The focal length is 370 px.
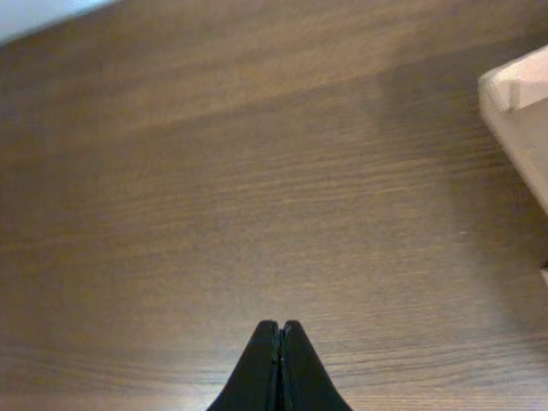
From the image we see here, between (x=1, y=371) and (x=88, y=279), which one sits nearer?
(x=88, y=279)

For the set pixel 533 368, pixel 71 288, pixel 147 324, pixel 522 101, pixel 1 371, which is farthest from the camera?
pixel 1 371

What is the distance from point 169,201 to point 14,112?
23.9 centimetres

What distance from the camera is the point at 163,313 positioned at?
385 millimetres

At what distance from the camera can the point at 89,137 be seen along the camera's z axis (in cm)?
41.4

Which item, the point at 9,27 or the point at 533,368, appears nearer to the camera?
the point at 533,368

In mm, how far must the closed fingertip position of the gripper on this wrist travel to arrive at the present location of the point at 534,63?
239

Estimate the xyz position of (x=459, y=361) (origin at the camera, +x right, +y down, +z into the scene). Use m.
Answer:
(0.153, 0.129, 0.299)

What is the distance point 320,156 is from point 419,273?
0.434 feet

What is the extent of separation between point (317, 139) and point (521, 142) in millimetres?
159

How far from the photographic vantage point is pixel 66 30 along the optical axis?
0.424 meters

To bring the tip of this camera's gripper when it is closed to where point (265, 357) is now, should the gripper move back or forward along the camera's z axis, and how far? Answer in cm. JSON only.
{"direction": "back", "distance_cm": 2.3}

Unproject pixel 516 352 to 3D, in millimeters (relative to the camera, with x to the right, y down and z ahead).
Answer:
(193, 117, 286)

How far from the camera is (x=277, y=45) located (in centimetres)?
34.7

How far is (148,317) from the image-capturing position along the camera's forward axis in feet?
1.284

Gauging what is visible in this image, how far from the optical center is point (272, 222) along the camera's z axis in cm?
34.9

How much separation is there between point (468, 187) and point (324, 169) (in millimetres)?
120

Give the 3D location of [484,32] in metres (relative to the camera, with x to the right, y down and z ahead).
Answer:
(0.171, -0.140, 0.294)

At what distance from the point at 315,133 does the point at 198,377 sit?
0.268 m

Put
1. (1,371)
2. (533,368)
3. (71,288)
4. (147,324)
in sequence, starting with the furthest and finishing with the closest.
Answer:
(1,371) > (71,288) > (147,324) > (533,368)

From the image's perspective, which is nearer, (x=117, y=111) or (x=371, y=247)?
(x=371, y=247)

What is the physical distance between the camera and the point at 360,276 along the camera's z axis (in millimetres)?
324

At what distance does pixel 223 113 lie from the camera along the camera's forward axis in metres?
0.364

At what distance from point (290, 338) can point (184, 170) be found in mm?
318

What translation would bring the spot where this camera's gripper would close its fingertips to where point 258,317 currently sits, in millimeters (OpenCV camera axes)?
(-16, 73, 259)

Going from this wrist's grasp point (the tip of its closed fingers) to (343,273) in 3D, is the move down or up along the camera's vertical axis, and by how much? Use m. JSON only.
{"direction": "down", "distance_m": 0.026}

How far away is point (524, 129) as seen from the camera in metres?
0.236
